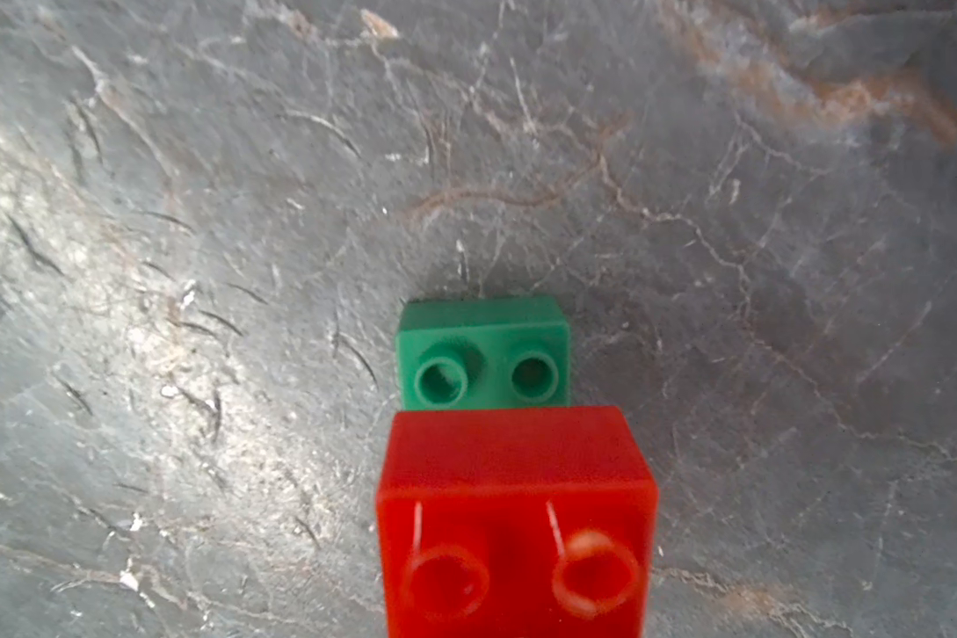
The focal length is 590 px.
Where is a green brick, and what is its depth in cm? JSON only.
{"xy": [483, 354], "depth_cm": 10.8}
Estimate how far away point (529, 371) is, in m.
0.11
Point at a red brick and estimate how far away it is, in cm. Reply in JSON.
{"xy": [515, 518], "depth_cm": 7.0}
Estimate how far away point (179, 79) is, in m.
0.11
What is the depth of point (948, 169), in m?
0.12
